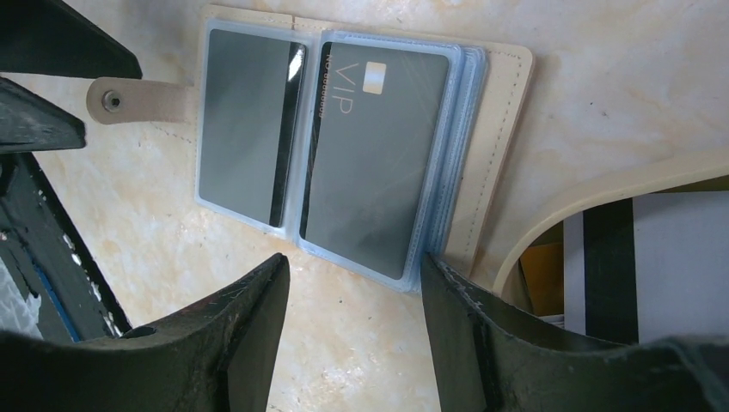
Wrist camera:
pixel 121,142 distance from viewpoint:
0.241 m
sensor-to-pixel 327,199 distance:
0.161 m
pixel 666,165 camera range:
0.107 m
